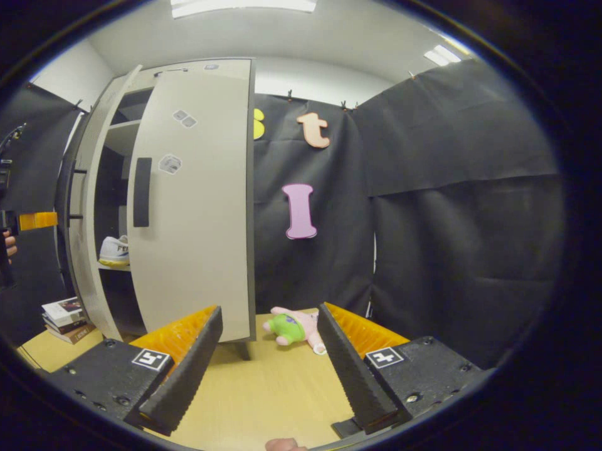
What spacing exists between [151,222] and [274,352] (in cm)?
61.7

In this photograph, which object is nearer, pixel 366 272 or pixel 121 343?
pixel 121 343

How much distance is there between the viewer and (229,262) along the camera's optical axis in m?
0.420

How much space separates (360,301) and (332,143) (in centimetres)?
108.6

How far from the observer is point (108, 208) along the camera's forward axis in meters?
0.456

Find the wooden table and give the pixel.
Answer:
(269, 388)

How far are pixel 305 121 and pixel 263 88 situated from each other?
38.6 cm

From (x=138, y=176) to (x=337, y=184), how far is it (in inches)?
37.97

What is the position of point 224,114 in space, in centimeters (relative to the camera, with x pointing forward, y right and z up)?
(38.9, -16.8, 30.7)

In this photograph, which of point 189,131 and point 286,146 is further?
point 286,146

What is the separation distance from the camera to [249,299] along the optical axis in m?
0.458

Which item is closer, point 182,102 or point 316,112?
point 182,102

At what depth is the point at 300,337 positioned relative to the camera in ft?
2.148

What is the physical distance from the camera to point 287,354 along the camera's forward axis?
0.571m

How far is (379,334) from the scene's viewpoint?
0.313 ft

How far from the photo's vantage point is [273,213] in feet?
3.188

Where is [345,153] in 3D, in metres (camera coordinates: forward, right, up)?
(1.102, 0.277, 0.480)

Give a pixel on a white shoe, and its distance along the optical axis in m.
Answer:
[115,250], 0.300 m

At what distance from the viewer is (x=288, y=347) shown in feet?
2.052
